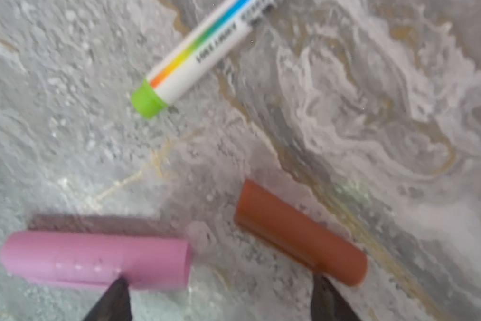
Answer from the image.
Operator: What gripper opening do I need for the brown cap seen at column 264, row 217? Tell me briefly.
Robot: About 1.2 cm across.
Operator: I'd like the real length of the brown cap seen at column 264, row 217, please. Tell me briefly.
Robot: 4.4 cm end to end.
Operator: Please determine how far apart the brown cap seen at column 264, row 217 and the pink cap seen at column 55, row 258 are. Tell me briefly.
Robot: Roughly 6.5 cm.
